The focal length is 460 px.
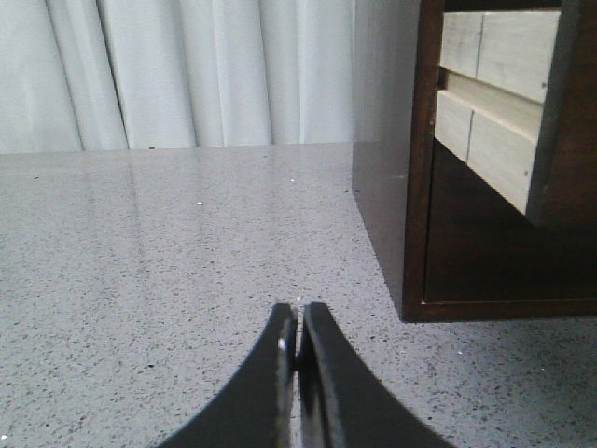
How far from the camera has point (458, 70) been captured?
20.7 centimetres

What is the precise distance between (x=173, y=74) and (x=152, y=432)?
22.65 inches

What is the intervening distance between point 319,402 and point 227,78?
66.4 cm

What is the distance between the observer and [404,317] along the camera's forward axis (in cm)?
28.3

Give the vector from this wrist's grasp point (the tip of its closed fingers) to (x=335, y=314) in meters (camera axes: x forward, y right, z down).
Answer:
(0.180, 0.024, 0.037)

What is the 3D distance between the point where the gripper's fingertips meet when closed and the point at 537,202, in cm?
8.4

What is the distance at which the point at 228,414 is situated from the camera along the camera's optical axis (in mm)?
68

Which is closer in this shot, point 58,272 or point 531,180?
point 531,180

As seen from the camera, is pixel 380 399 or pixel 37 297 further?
pixel 37 297

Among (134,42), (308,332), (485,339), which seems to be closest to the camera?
(308,332)

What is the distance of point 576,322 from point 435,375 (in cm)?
10.5

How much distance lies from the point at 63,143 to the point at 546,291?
2.289 ft

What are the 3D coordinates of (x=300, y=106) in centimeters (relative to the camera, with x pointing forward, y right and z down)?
(71.9, 0.3, -15.4)

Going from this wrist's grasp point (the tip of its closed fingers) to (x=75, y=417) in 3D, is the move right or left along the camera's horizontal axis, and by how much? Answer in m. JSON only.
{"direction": "left", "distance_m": 0.107}

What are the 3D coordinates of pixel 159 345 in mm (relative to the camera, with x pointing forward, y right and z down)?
(271, -82, 82)

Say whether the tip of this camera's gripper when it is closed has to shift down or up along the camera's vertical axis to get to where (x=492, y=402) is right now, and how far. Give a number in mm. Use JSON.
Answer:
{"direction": "down", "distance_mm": 62}

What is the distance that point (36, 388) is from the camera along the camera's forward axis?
0.796ft

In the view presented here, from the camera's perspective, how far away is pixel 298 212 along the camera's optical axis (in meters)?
0.464

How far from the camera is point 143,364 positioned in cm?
25.7

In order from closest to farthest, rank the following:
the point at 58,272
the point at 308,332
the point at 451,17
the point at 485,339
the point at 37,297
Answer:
the point at 308,332
the point at 451,17
the point at 485,339
the point at 37,297
the point at 58,272

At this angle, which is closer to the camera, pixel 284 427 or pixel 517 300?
pixel 284 427

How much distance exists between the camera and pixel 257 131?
0.729m

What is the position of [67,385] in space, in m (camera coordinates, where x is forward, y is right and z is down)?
(0.244, -0.122, 0.094)

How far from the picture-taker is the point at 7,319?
30.2 cm

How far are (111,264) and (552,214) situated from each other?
326mm

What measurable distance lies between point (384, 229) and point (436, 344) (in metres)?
0.088

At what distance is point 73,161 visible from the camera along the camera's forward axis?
670 mm
